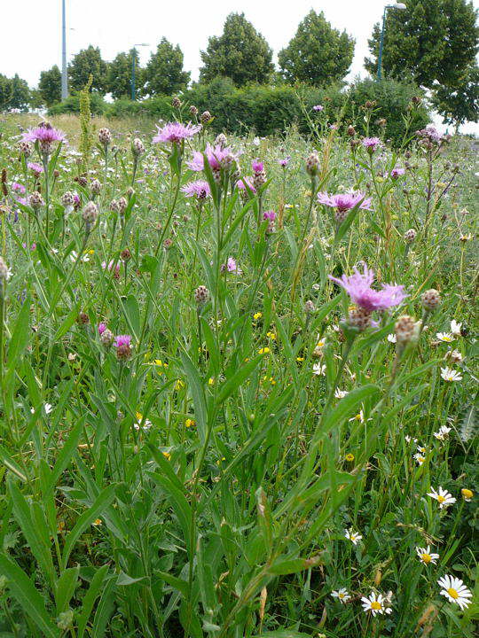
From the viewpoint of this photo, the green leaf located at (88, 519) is 68 cm away.
